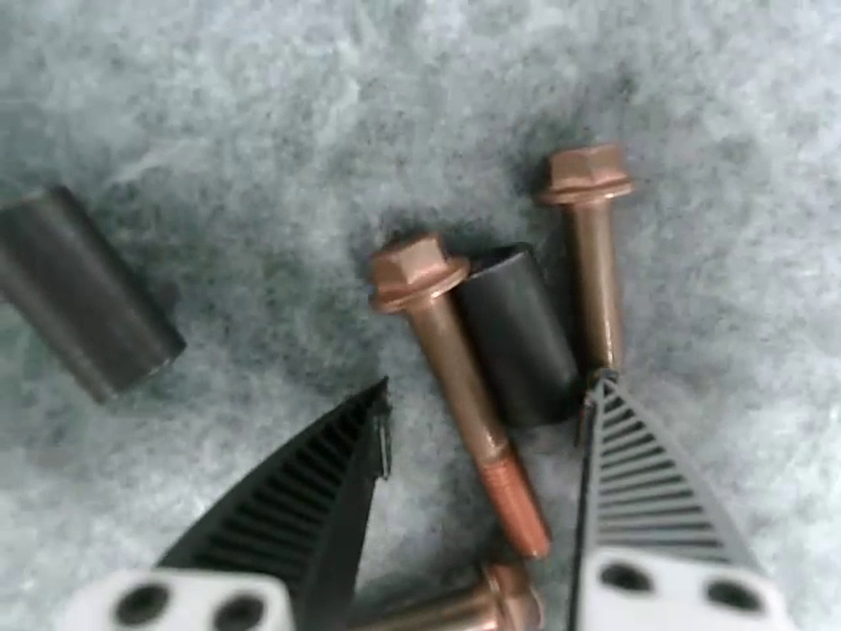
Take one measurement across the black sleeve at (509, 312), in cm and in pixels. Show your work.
Physical size ≈ 3.7 cm
Opposite edges: (484, 251), (555, 421)
Apparent size = √((555 − 484)² + (421 − 251)²) = 184 px
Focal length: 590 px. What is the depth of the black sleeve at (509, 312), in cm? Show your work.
Distance = focal length × physical size ÷ apparent size = 590 × 3.7 ÷ 184 = 11.9 cm
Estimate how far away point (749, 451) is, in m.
0.139
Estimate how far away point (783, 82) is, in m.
0.129
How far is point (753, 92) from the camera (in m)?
0.128
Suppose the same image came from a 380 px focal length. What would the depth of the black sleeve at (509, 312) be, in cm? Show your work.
Distance = focal length × physical size ÷ apparent size = 380 × 3.7 ÷ 184 = 7.6 cm
